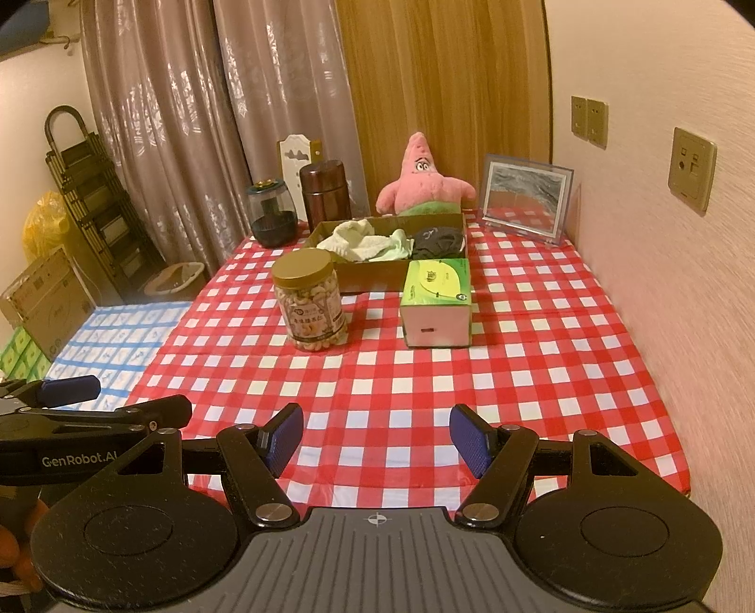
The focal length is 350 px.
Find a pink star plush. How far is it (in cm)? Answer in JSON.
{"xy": [420, 184], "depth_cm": 74.3}
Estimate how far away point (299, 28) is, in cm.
121.0
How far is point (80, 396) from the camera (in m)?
0.189
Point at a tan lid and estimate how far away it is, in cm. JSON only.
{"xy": [302, 269], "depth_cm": 49.0}
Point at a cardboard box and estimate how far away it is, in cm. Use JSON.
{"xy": [436, 301], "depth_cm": 46.5}
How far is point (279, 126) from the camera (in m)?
1.542
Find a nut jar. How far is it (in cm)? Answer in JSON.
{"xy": [307, 294], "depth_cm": 49.6}
